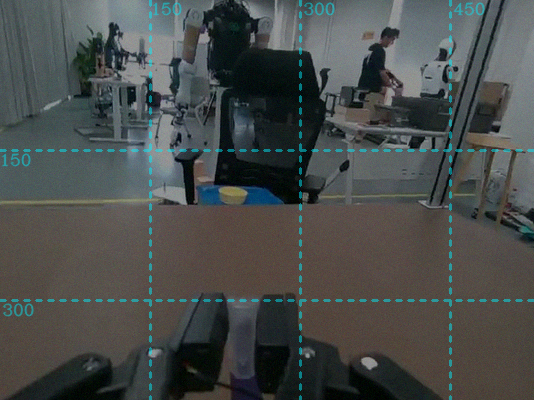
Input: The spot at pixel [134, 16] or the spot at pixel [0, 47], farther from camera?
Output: The spot at pixel [134, 16].
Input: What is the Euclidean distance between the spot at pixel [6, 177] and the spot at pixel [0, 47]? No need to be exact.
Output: 2.3 m.
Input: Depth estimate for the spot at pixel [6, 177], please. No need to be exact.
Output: 3.0 m.
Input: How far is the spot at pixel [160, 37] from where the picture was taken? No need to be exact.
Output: 5.6 m.
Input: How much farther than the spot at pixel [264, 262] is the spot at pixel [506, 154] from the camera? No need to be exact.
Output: 2.8 m.
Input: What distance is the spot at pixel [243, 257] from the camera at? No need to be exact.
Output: 0.6 m.
